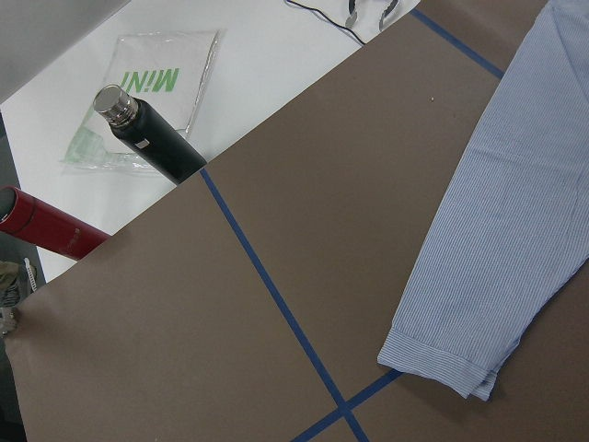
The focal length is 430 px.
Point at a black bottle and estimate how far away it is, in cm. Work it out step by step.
Pixel: (135, 123)
Opposite edges: (132, 149), (162, 117)
Apparent size = sqrt((162 - 132)^2 + (149 - 117)^2) = 44 px
True size ≈ 6.8 cm
Distance = focal length * true size / apparent size = 430 * 6.8 / 44 = 66.5 cm
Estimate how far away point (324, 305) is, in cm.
51.8
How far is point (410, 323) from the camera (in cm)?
47.6
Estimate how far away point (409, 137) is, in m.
0.566
